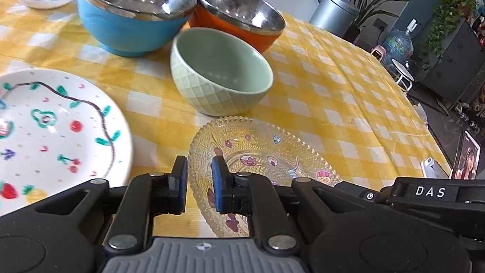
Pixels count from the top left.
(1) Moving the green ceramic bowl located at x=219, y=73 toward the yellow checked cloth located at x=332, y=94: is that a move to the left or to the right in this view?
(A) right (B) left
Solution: A
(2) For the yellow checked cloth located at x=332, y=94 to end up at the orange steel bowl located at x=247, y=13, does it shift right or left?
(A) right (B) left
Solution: B
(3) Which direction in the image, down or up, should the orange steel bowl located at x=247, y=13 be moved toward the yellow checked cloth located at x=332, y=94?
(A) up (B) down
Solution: B
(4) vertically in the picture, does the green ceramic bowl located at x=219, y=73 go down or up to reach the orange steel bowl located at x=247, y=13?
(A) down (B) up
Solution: B
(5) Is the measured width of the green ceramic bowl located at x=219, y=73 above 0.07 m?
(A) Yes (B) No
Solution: A
